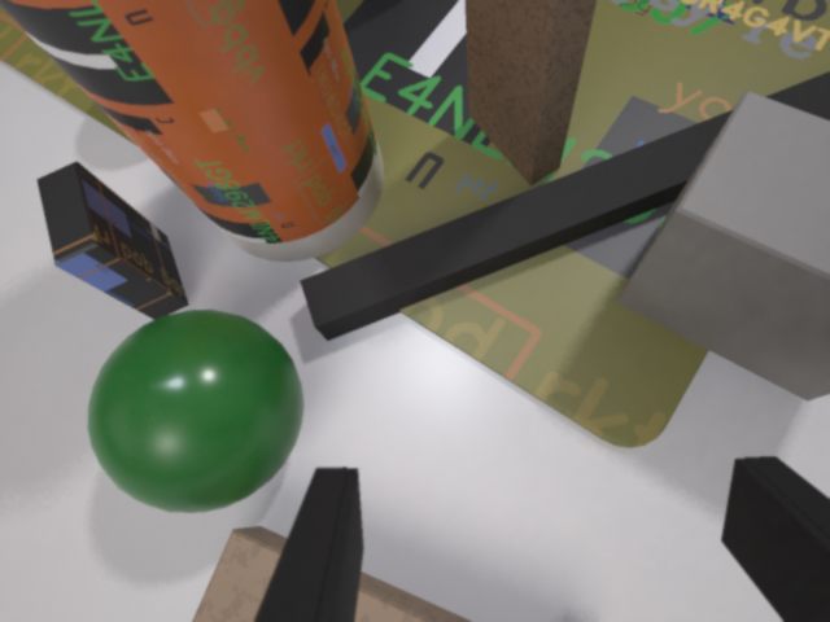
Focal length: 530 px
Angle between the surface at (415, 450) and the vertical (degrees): 90°
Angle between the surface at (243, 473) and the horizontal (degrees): 70°
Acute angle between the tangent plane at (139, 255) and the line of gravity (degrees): 0°
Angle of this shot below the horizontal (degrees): 69°
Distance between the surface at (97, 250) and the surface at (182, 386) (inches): 2 inches
